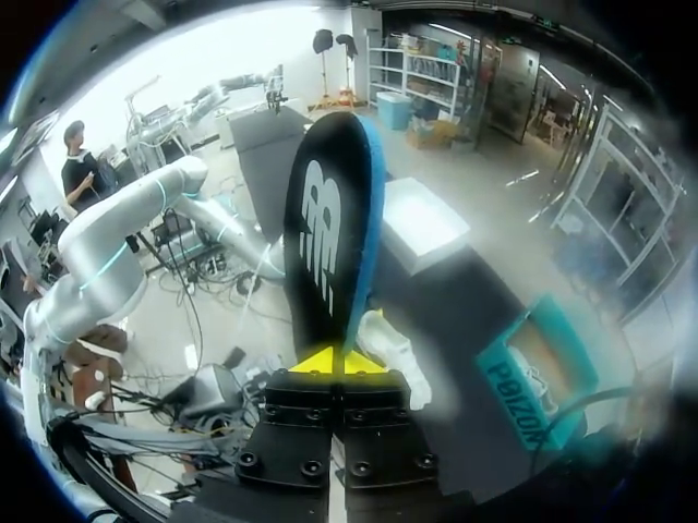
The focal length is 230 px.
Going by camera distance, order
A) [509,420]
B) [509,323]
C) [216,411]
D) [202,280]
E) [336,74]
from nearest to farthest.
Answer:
[509,420] → [509,323] → [216,411] → [202,280] → [336,74]

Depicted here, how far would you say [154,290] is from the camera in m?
1.643

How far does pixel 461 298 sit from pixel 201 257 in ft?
6.518

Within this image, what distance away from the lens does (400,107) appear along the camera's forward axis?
3069 millimetres

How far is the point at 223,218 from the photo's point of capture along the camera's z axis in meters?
0.588

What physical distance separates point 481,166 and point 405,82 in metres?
2.026

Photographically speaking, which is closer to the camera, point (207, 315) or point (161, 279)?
point (207, 315)

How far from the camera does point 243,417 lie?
971 millimetres

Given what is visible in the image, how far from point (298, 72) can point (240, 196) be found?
310.2 centimetres

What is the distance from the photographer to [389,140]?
315.9cm

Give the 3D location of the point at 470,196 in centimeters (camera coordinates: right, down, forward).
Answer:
(149.5, -78.2, 229.1)

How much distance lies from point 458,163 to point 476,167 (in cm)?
29.2

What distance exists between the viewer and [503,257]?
5.781ft

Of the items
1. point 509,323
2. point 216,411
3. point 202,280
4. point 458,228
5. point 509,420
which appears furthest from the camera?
point 202,280

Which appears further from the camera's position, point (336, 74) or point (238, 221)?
point (336, 74)

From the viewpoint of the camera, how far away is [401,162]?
271.3 cm

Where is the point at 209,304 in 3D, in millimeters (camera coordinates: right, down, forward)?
(-1017, 313, 1556)

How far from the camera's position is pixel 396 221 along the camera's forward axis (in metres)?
0.758

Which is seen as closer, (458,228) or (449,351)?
(449,351)

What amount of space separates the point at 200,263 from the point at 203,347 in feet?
2.546

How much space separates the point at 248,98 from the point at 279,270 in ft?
13.886

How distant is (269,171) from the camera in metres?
1.202

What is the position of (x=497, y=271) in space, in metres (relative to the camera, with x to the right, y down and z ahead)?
(1.366, 0.069, 1.680)
